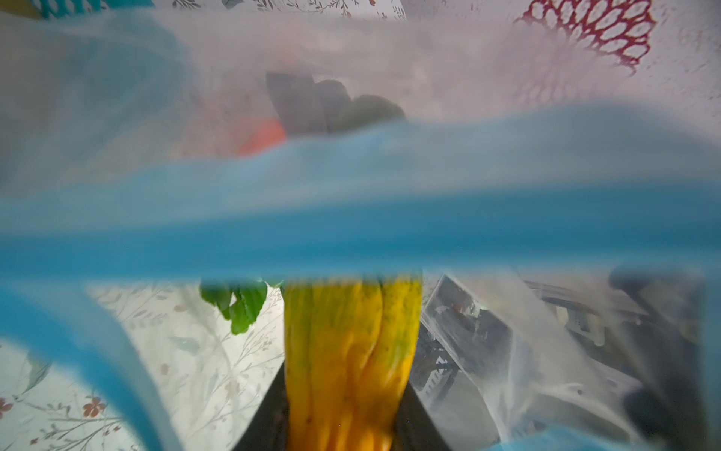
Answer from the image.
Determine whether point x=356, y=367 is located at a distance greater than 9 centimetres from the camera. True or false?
false
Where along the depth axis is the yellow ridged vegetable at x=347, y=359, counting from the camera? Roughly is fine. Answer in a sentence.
Seen from the camera, the yellow ridged vegetable at x=347, y=359 lies at a depth of 7 centimetres.
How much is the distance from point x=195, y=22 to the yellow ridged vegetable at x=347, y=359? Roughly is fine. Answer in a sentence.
The distance separating point x=195, y=22 and the yellow ridged vegetable at x=347, y=359 is roughly 31 centimetres.
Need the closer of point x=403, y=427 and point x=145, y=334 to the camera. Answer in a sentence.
Looking at point x=403, y=427 and point x=145, y=334, what sits nearer the lens is point x=403, y=427.
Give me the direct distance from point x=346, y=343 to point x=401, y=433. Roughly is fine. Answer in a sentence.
The Euclidean distance from point x=346, y=343 to point x=401, y=433 measures 2 centimetres.
